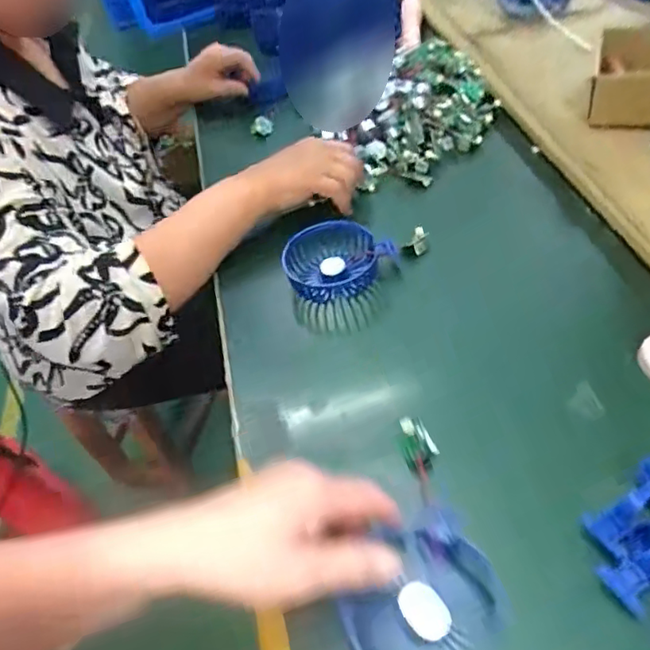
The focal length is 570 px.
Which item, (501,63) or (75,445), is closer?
(501,63)

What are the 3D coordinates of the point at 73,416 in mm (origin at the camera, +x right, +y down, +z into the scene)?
(-523, 191, 1195)

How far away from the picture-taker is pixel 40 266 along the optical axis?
0.521 meters

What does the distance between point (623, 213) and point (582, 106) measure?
0.155 metres

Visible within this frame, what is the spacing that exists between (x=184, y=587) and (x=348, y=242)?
351mm

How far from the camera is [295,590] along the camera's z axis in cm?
31.7

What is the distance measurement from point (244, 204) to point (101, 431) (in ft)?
2.621

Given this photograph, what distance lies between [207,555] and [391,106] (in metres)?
0.548

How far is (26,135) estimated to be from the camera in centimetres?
57.3

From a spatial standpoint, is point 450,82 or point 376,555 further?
point 450,82

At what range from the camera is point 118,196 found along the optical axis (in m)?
0.704

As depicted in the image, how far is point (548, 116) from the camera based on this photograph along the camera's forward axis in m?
0.628

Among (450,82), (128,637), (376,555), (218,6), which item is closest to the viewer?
(376,555)

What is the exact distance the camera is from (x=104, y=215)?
2.258 ft

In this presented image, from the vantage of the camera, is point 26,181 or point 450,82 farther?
point 450,82

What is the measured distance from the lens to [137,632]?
1.624 feet

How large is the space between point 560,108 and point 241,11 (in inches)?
24.87

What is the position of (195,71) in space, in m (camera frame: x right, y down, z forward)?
(-0.178, -0.348, 0.788)

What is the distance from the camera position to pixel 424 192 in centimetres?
61.8

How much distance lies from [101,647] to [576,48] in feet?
2.564

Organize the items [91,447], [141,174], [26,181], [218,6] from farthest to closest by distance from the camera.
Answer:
1. [91,447]
2. [218,6]
3. [141,174]
4. [26,181]

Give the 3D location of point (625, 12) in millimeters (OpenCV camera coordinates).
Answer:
(385, -400, 736)

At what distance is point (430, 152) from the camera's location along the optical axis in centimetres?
64.7
